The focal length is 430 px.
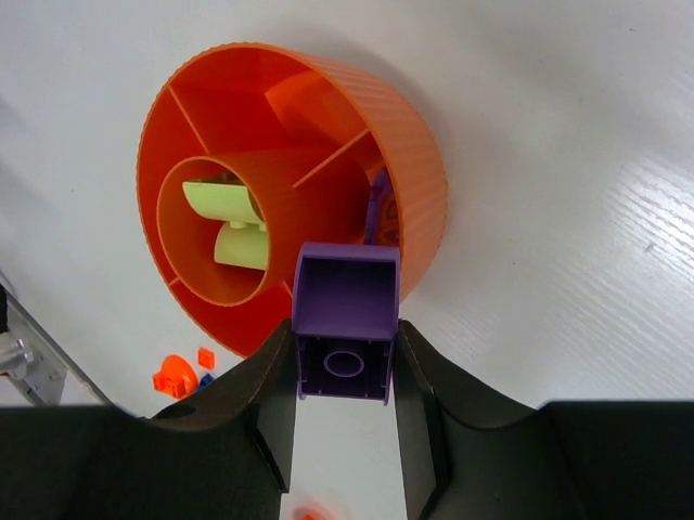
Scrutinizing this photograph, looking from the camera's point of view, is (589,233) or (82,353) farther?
(82,353)

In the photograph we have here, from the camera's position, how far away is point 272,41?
26.6 centimetres

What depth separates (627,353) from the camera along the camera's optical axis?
22.5 cm

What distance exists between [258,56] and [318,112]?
0.065 m

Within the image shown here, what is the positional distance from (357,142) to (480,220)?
104 mm

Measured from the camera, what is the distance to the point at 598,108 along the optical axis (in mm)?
200

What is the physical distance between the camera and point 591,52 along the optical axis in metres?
0.195

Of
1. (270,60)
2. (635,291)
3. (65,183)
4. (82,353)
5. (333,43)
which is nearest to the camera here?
(270,60)

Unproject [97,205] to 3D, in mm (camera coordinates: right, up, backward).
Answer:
(-240, 56, -394)

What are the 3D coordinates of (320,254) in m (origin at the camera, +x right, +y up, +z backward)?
(-0.011, 0.004, -0.133)

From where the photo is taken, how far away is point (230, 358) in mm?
370

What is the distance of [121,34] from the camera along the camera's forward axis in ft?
1.051

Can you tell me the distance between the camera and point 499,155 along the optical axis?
8.87 inches

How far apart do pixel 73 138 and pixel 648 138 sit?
436mm

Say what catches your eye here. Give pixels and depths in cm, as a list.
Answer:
- purple brick (347,284): 13.9 cm
- dish (418,173): 18.8 cm

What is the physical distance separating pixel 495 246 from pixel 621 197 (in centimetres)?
6.6

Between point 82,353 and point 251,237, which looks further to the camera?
point 82,353

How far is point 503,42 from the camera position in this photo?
21.0 centimetres
